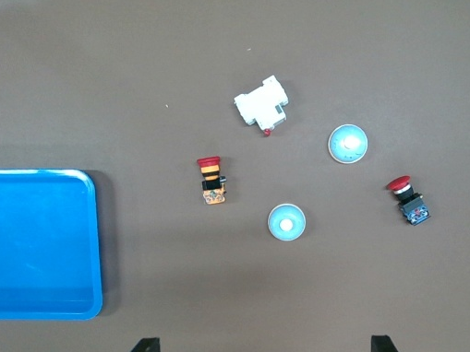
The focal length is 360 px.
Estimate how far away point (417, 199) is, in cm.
57.8
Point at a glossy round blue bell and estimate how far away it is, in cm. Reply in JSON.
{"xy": [347, 142], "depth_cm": 56.0}
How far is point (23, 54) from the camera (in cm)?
59.9
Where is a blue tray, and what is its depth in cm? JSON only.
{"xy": [45, 260], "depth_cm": 63.8}
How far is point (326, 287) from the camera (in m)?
0.63
